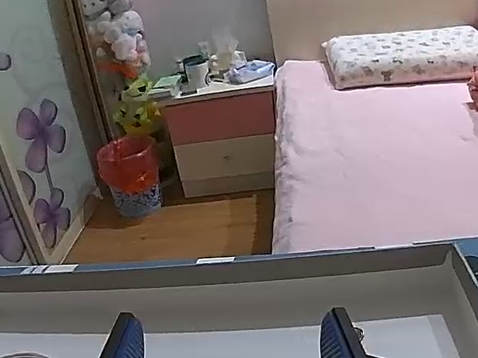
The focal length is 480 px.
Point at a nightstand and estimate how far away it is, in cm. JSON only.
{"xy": [223, 126], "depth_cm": 189.1}
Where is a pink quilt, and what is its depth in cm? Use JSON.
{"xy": [378, 165], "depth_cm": 111.0}
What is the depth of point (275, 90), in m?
1.792
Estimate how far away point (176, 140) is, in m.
1.954
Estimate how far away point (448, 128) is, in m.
1.221
